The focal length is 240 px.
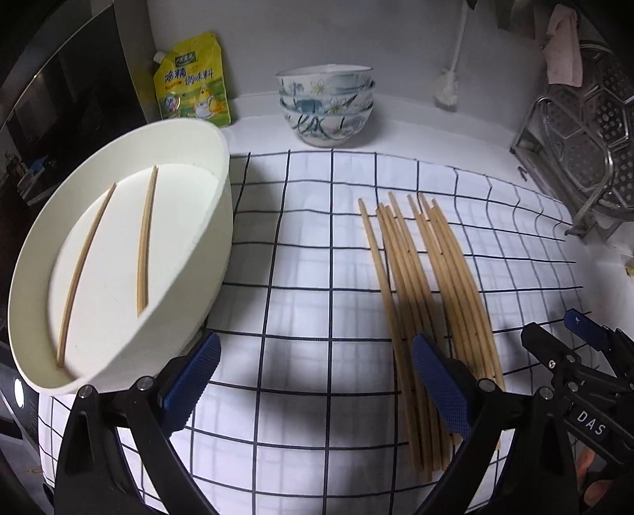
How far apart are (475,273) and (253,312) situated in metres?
0.199

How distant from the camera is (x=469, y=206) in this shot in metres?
0.234

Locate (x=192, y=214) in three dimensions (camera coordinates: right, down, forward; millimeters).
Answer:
(-111, -46, 194)

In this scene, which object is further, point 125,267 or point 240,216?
point 240,216

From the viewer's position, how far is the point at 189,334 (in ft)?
0.458

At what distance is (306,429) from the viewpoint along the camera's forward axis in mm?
132

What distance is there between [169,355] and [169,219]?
0.127 meters

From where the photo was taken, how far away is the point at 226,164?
0.461 ft

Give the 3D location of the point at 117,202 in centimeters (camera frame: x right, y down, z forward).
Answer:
(-23.8, -7.5, 20.9)

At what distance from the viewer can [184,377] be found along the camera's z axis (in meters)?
0.071

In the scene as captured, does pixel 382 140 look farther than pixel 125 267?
Yes

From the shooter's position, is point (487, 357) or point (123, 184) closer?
point (487, 357)

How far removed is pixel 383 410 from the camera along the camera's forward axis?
139 millimetres

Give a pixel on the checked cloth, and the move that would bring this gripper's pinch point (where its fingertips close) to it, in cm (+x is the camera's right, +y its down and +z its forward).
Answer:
(317,246), offset (0.1, -5.1, 7.4)

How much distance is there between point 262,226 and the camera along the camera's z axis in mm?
215

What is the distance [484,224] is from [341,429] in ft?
0.821

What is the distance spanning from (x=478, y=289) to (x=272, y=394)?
0.191 m

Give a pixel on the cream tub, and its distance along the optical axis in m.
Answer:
[222, 221], 0.141 m

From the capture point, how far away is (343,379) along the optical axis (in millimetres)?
151
